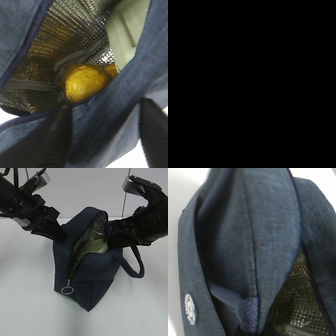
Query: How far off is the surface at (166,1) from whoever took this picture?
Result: approximately 109 mm
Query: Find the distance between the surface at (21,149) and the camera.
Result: approximately 78 mm
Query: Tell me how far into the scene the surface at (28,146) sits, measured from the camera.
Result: approximately 79 mm
